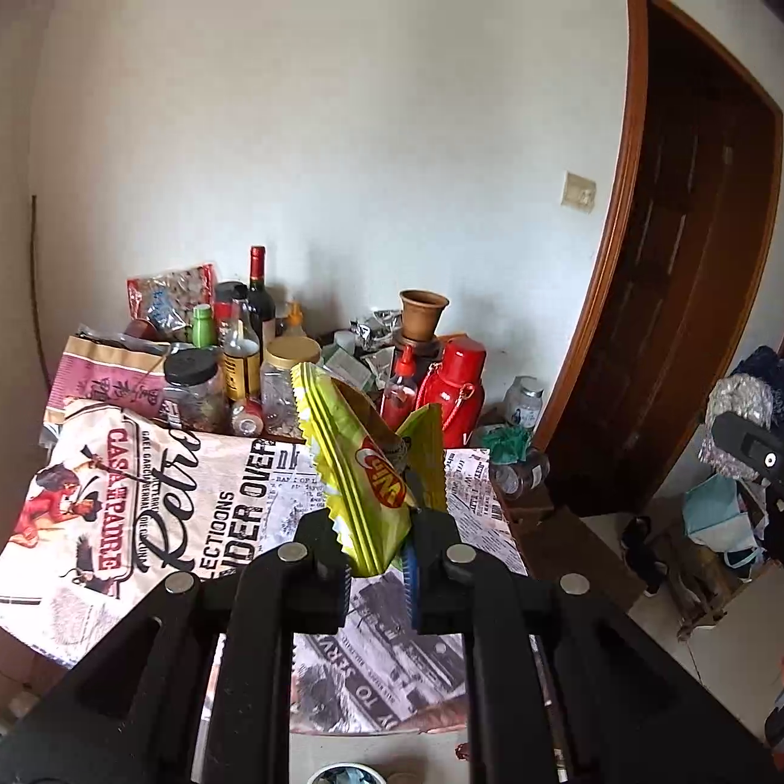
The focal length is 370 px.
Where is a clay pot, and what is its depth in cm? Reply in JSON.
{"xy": [423, 309], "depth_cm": 59.5}
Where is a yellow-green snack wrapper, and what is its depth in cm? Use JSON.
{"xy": [359, 458], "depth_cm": 9.4}
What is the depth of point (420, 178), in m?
0.683
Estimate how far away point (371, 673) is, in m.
0.306
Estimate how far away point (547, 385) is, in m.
0.992
